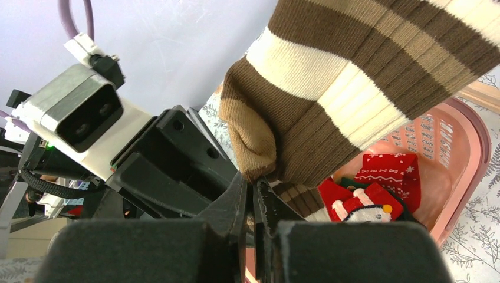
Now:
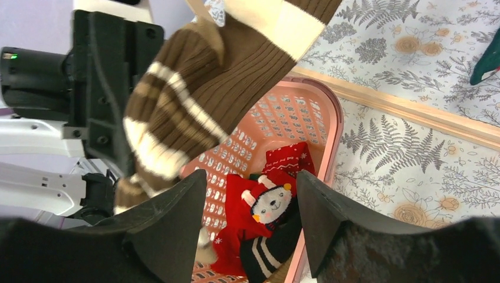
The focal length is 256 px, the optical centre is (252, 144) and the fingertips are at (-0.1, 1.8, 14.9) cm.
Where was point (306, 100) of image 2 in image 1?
[435, 119]
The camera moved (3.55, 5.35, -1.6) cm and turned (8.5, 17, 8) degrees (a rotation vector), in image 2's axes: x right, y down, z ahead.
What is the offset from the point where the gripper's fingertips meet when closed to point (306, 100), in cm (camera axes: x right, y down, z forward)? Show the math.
In image 1: (435, 119)
Lens distortion: small
Without the rotation = (435, 119) rotated by (-8.5, -17, -8) degrees = (335, 141)
Disparity in y = 141 − 100 = 41 px
Pixels from centre = 141 − 144 = -3 px
Depth = (focal length × move down − pixels from centre × move ahead) / disparity = (256 × 5.35 − (-3) × (-1.6)) / 41 = (1369.6 − 4.8) / 41 = 1364.8 / 41 = 33.3 cm
Right of the camera = (x − centre x) × depth / focal length = (306 − 252) × 33.3 / 256 = 7.0 cm
Down from the camera = (y − centre y) × depth / focal length = (100 − 144) × 33.3 / 256 = -5.7 cm
From the fingertips = (right, down, depth) − fingertips = (7.0, -5.7, 33.3) − (-0.1, 1.8, 14.9) = (7.1, -7.5, 18.4) cm
Between the fingers? no
